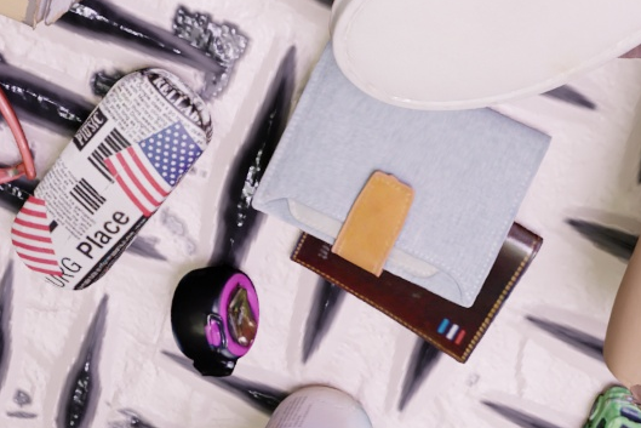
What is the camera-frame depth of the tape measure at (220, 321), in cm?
65.5
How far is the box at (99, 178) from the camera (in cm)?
65.2
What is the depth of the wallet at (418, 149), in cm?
58.5
